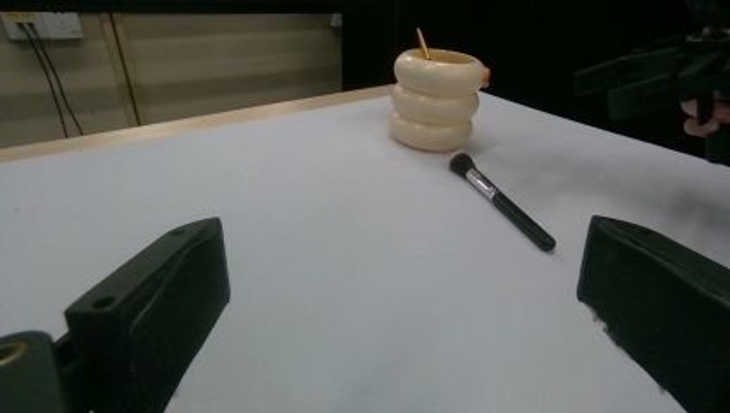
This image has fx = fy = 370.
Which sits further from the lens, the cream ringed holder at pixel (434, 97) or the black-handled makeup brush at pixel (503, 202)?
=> The cream ringed holder.
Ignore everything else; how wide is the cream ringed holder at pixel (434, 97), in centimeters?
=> 9.3 centimeters.
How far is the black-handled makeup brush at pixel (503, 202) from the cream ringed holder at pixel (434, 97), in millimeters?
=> 140 millimeters.
